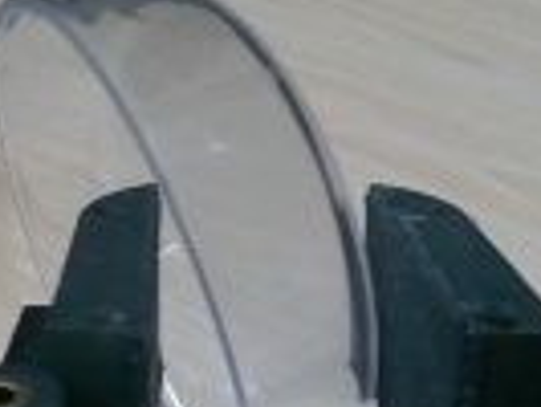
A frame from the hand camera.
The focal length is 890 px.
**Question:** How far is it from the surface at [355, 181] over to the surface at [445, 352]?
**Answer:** 26 centimeters

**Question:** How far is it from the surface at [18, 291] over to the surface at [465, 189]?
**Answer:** 17 centimeters

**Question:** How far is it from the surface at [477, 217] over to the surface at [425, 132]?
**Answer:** 5 centimeters

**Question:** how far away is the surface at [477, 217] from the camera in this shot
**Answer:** 32 centimeters

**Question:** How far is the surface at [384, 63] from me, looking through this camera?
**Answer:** 39 centimeters

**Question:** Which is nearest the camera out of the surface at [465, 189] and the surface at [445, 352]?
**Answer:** the surface at [445, 352]

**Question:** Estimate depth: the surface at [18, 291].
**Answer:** 32 centimeters

